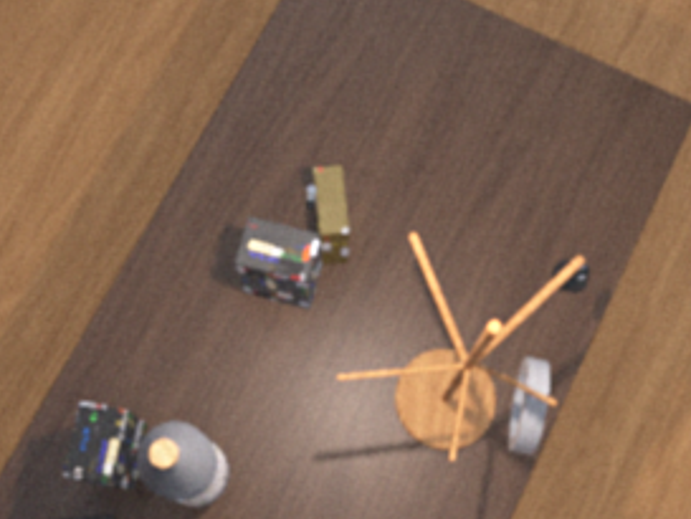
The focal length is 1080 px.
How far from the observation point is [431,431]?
4.945 ft

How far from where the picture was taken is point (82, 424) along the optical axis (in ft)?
4.448

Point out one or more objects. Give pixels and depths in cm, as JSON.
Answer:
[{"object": "box", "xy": [105, 446], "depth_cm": 134.9}, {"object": "bottle", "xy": [183, 464], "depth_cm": 123.4}]

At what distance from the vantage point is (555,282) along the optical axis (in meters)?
1.255

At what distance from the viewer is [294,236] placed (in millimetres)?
1418

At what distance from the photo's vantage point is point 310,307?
5.094ft

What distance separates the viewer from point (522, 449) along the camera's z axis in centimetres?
123.8

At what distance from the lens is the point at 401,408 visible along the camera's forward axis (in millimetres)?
1515

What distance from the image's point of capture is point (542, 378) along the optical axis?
122.5 cm
